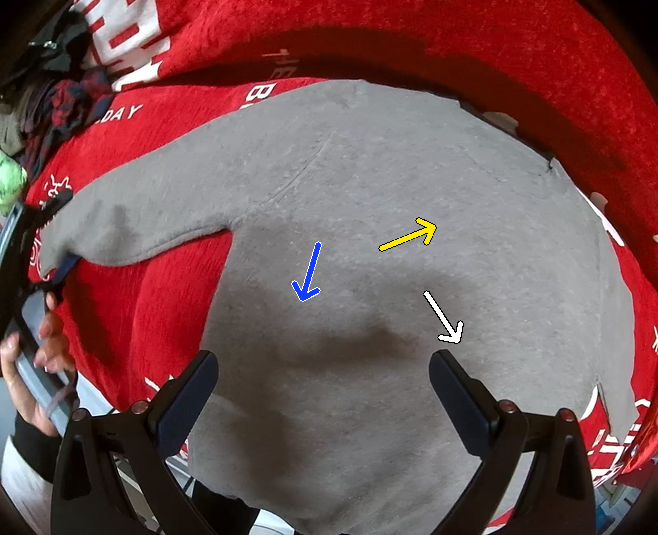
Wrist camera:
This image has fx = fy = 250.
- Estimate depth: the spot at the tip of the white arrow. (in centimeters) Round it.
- Close to 17 cm.
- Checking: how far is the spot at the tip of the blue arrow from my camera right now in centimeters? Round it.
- It's 18 cm away.
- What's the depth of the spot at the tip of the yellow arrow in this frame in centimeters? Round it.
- Close to 18 cm.
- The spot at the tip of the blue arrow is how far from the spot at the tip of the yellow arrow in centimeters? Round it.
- I get 11 cm.
